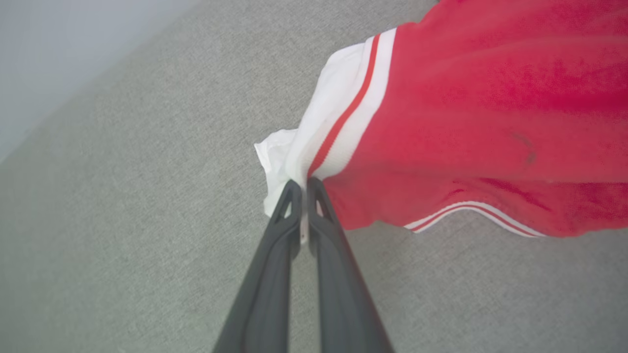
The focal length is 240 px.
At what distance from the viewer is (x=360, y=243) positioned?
16.8 centimetres

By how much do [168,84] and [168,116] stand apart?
38 millimetres

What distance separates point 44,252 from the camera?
0.709ft

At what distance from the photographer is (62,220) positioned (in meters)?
0.219

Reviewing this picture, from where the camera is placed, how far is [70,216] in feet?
0.715

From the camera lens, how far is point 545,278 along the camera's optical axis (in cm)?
15.4

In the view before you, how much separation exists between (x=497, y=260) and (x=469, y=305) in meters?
0.036

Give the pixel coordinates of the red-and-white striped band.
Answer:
(353, 106)

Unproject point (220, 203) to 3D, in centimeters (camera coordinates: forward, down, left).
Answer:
(19.0, 2.7, 7.3)

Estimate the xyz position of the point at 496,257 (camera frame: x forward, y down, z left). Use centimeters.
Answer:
(15.8, 6.0, -12.5)

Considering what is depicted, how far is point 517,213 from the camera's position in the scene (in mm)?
156

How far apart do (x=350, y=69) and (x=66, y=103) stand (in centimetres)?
32.9

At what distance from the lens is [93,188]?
0.220 meters

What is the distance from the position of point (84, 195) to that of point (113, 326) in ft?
0.401

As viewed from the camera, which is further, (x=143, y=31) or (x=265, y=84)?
(x=143, y=31)

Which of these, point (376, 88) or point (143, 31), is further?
point (143, 31)

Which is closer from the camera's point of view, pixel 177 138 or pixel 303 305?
pixel 303 305

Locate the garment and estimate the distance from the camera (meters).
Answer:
(491, 123), 0.132 meters

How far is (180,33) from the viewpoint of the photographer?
256mm

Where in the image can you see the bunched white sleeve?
[314,142]
